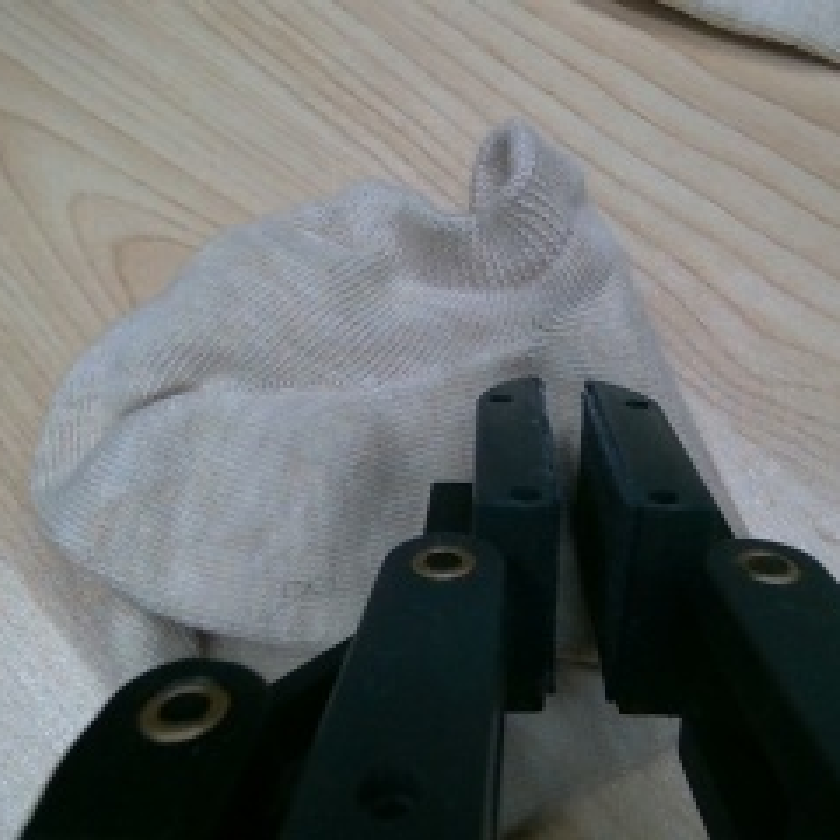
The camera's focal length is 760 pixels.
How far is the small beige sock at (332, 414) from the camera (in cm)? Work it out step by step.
Actual span ≈ 8.3 cm
Endpoints: (57, 546), (629, 274)
Apparent span = √((629 − 57)² + (546 − 274)²) = 633 px
Distance from the camera = focal length × actual span ÷ apparent span = 760 × 8.3 ÷ 633 = 10.0 cm
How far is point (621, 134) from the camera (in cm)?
15.0
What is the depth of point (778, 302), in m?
0.132
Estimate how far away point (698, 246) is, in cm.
13.7
